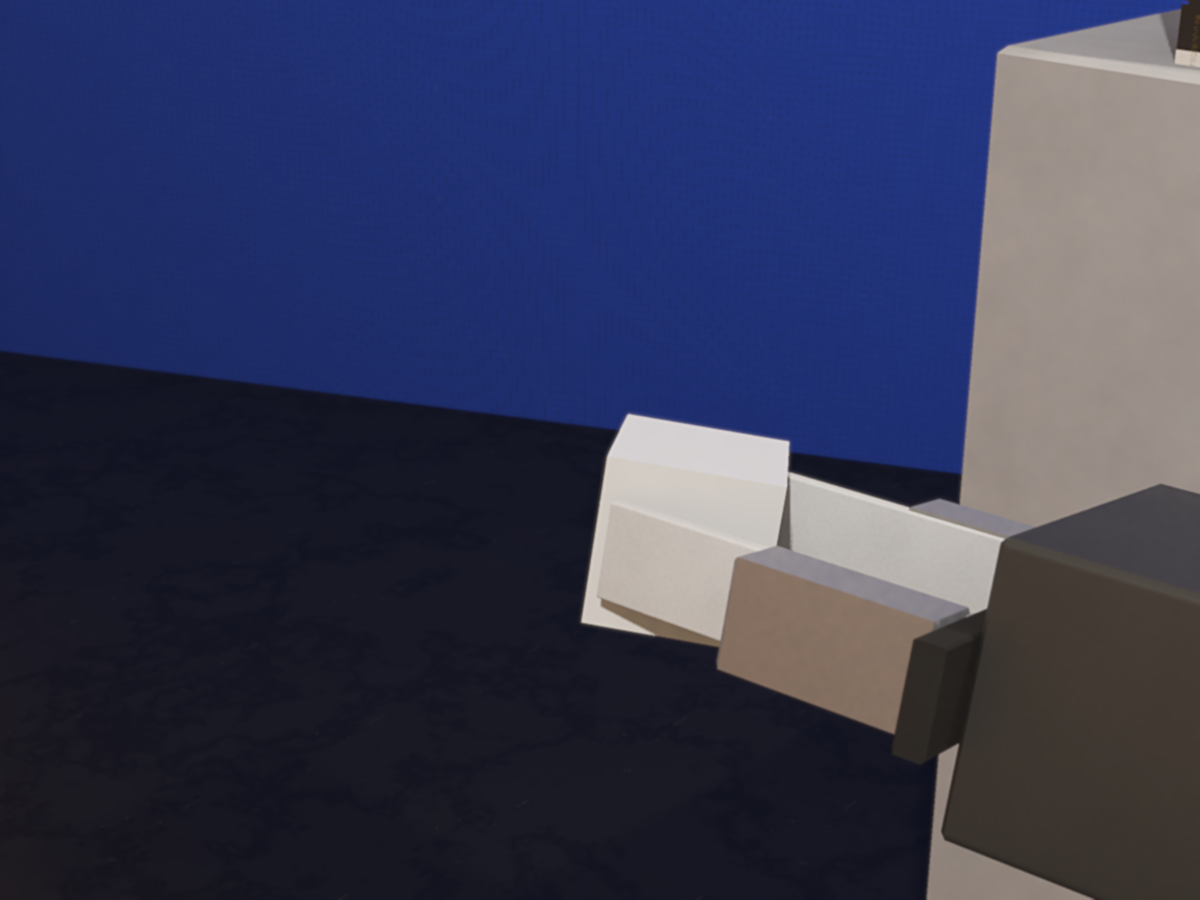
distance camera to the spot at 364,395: 3.33 m
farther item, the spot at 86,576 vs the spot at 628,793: the spot at 86,576
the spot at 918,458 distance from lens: 3.04 m
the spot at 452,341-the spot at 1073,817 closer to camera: the spot at 1073,817
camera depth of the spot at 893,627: 0.31 m
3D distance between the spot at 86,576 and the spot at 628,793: 0.94 m
